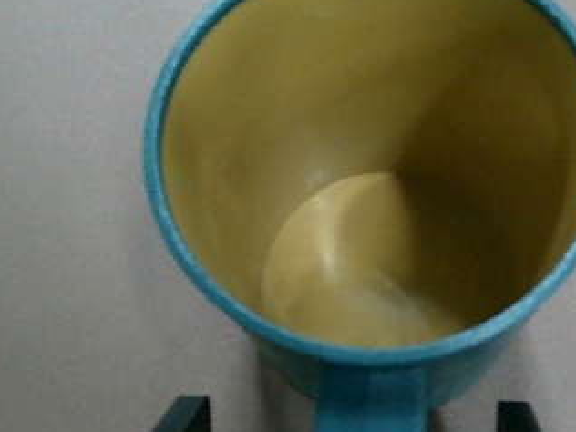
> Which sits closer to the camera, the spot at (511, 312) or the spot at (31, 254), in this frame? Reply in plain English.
Closer: the spot at (511, 312)
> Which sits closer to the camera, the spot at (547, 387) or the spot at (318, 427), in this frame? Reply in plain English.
Closer: the spot at (318, 427)
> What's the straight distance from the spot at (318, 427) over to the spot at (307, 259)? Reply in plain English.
Approximately 10.1 cm.
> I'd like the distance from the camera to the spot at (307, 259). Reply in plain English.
Depth: 21.1 cm.
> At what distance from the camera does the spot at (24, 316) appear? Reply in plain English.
Looks like 21.6 cm.
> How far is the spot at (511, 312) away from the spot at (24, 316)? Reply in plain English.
Around 15.6 cm.
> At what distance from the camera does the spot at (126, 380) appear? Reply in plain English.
About 20.5 cm.
